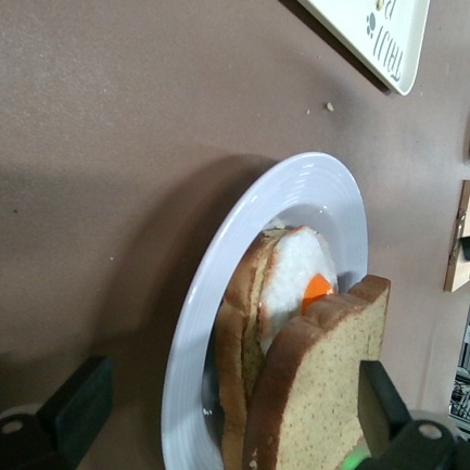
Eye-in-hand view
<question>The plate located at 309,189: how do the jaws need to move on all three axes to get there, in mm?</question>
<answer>right: 39 mm, up: 75 mm, forward: 93 mm</answer>
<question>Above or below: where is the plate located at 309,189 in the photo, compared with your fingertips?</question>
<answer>above</answer>
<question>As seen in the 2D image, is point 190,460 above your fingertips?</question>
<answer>no</answer>
